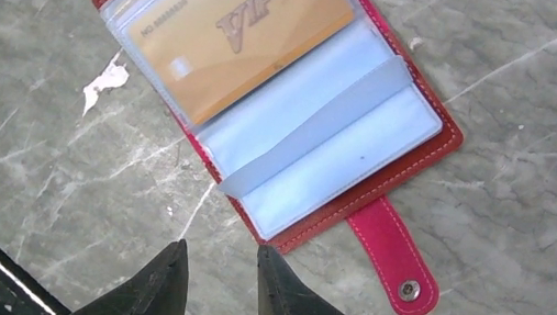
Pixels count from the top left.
The depth of the surface at (408, 165) is 215 millimetres.
Along the camera's viewing axis, the surface at (421, 295) is 198 millimetres out.
By my estimate, the surface at (416, 63) is 217 millimetres from the camera.
The scene depth at the surface at (87, 290) is 260 millimetres.
Relative to the camera, the surface at (263, 156) sits at a depth of 222 millimetres.
distance from the surface at (10, 9) to the surface at (408, 165) is roughly 222 millimetres
From the viewpoint of this photo, the surface at (10, 9) is 253 millimetres away.
Measured in 3D, the distance from the surface at (263, 156) to the surface at (355, 305) is 86 millimetres.
